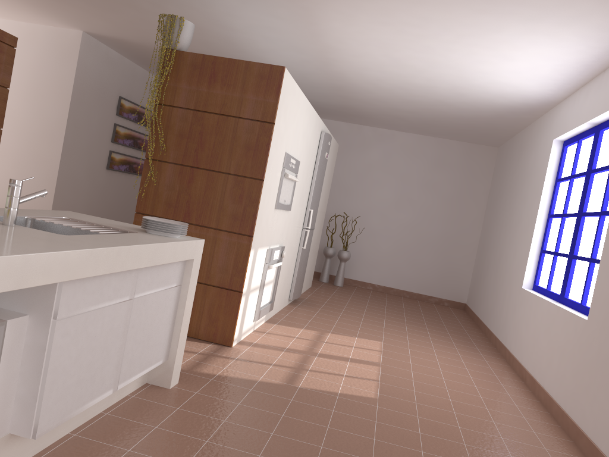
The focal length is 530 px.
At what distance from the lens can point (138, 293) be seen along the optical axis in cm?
227

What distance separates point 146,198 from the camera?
3.82 m

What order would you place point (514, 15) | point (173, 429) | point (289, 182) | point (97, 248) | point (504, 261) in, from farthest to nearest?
point (504, 261), point (289, 182), point (514, 15), point (173, 429), point (97, 248)

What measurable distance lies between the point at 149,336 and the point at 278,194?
194cm

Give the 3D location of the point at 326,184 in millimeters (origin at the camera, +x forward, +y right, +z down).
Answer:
(6853, 290, -576)

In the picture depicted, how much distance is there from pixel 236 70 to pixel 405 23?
4.13 feet

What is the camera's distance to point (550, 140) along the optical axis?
5.08m

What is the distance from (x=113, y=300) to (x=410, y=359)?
294cm

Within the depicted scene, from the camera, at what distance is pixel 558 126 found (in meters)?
4.90

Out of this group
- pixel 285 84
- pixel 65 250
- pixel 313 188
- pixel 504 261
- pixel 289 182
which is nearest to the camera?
pixel 65 250

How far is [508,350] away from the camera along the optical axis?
5.05 m

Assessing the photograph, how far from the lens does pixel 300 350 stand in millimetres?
3988

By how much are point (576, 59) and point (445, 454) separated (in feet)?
9.62

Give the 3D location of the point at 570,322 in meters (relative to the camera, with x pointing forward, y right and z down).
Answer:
(3.62, 1.83, 0.64)

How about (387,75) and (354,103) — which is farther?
(354,103)

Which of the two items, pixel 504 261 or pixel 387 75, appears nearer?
pixel 387 75

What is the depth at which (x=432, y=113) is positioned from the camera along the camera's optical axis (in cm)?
648

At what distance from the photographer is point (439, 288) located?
8074 millimetres

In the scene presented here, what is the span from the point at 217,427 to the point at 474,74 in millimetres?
3678

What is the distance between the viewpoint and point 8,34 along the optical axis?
4.28 metres

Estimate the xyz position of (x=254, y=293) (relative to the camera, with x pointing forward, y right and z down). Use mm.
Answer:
(4076, -388, 503)

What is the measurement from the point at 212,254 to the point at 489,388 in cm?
228

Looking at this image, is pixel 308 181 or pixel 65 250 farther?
pixel 308 181
